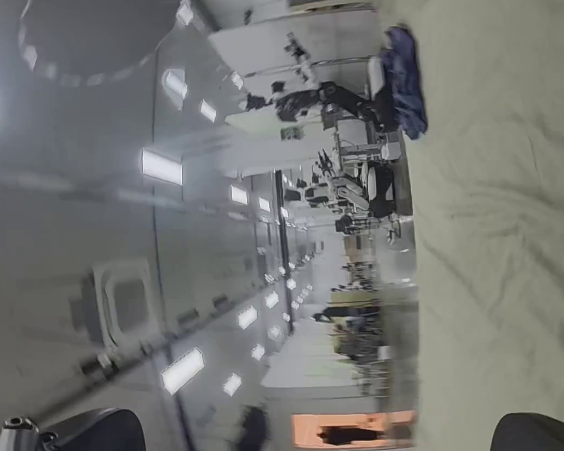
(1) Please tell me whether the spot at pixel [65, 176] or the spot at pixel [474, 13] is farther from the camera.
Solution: spot at pixel [65, 176]
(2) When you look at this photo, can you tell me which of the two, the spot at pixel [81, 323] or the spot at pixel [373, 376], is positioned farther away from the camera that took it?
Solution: spot at pixel [373, 376]
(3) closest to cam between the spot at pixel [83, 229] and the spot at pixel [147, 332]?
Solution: spot at pixel [147, 332]
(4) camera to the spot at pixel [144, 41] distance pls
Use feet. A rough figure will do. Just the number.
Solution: 5
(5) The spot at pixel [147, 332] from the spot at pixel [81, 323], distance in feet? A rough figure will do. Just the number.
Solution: 7
